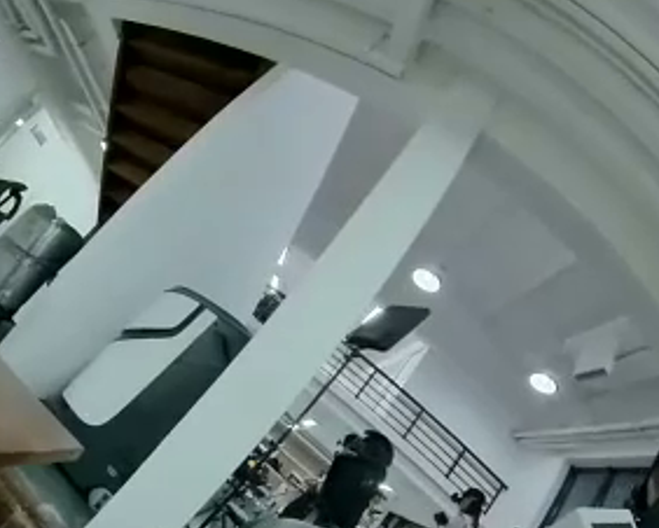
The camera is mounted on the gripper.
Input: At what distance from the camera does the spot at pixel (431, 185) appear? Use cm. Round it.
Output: 148 centimeters
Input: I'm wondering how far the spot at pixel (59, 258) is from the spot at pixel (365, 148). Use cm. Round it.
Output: 316 centimeters
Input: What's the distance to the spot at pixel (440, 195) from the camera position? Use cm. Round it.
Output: 147 centimeters
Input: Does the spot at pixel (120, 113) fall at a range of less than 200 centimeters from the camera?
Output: nope
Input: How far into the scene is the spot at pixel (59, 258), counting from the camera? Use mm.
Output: 2138 millimeters
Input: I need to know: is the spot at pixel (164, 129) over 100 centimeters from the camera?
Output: yep
